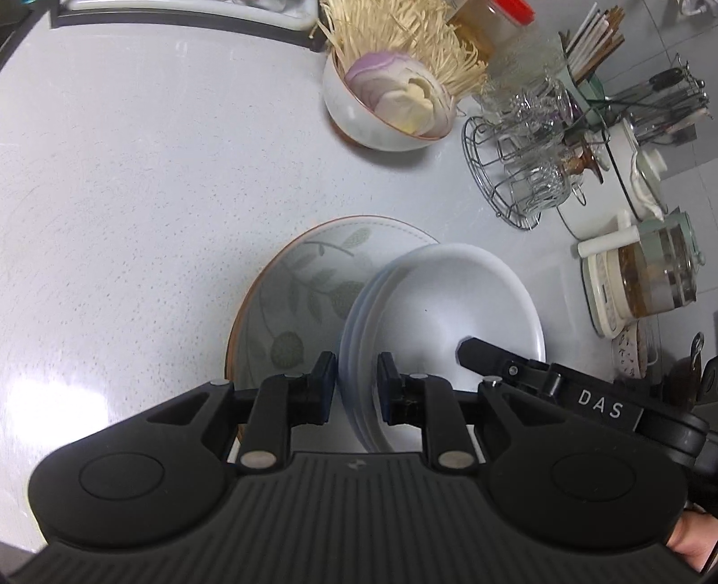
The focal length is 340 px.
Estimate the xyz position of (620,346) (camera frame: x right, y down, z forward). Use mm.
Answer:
(520, 127, 507)

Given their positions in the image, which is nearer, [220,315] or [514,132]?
[220,315]

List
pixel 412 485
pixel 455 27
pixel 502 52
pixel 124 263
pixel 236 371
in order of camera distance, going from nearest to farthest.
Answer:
pixel 412 485 < pixel 236 371 < pixel 124 263 < pixel 455 27 < pixel 502 52

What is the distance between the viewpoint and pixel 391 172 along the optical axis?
0.297 metres

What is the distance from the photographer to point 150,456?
0.175 ft

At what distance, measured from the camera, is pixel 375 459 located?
6.0 centimetres

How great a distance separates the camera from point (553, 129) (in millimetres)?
303

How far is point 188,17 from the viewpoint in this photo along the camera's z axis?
20.8 cm

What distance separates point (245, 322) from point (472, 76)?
0.903ft

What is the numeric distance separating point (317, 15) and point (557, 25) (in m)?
0.374

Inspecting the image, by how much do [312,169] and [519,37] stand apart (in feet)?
1.169

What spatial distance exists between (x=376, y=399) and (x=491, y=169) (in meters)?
0.336

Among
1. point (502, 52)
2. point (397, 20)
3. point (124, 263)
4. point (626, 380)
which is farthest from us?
point (626, 380)

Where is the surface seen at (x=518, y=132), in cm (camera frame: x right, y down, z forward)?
(18.6, -17.3, 33.0)

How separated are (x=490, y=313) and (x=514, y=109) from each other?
0.946 feet

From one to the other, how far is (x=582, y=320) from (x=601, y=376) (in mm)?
136

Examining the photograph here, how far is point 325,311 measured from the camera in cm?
20.3

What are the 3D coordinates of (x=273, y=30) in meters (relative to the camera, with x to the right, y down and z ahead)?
(-0.083, -0.246, 0.254)

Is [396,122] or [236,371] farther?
[396,122]

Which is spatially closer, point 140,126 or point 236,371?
point 236,371

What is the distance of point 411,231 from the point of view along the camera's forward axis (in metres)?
0.218

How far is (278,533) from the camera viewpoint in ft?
0.134

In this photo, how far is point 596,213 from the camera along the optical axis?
440mm
